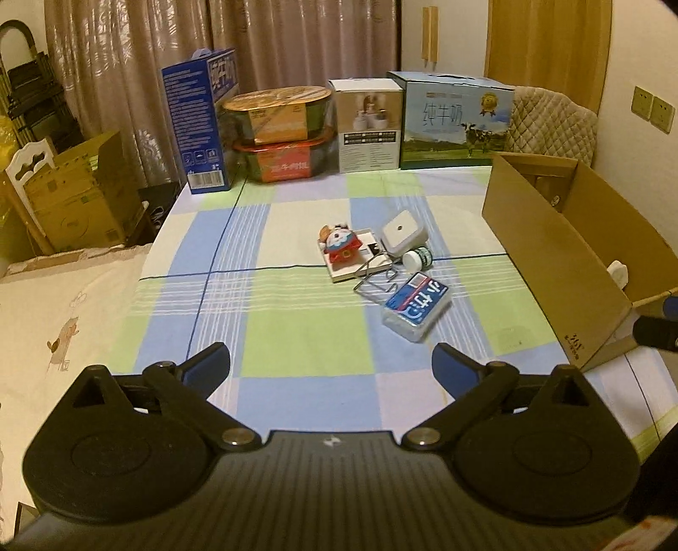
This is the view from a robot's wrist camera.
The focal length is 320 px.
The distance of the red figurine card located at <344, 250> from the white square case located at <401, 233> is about 3 in.
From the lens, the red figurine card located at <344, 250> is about 17 in away.
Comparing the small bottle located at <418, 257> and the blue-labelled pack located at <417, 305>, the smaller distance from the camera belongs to the blue-labelled pack.
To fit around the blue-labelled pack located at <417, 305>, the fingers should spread 2 in.
